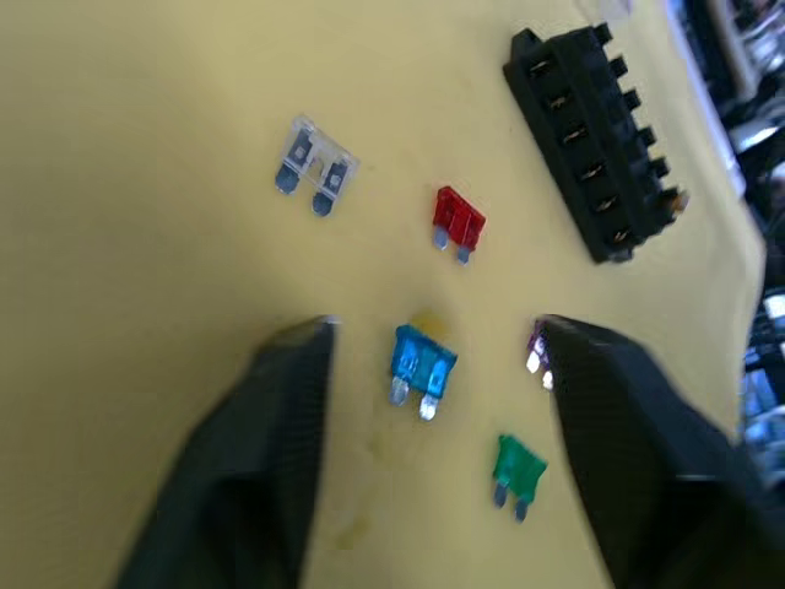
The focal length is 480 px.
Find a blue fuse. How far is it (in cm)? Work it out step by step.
Position in the image: (420, 366)
Edge pixels: (405, 401), (429, 338)
Size in the image = √((429 - 405)² + (401 - 338)²) = 67 px
Actual size ≈ 1.5 cm
Distance from the camera = focal length · actual size / size in the image = 480 · 1.5 / 67 = 10.7 cm
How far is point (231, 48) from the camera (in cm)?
10.1
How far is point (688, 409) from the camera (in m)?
0.06
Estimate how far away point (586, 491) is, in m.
0.08
